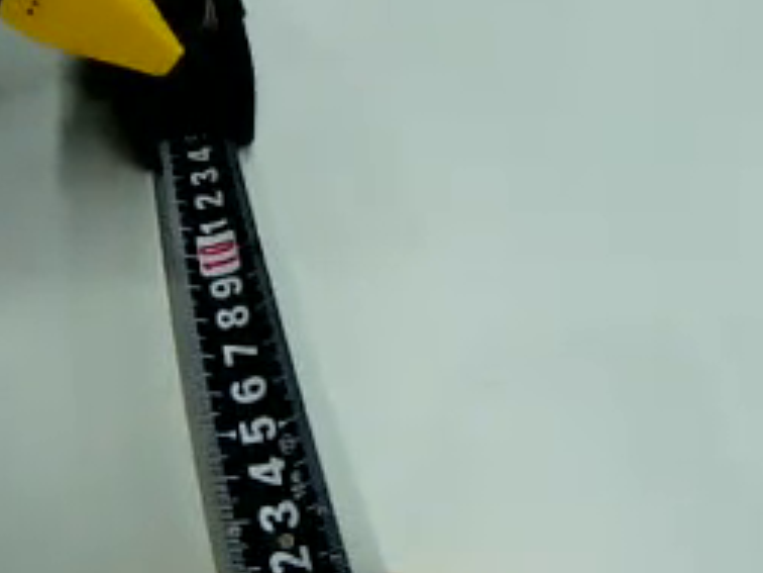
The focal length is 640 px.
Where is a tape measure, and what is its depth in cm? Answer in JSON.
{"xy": [267, 510], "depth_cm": 12.2}
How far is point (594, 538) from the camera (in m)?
0.13
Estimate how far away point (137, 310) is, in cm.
17.1
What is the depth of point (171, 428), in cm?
15.1
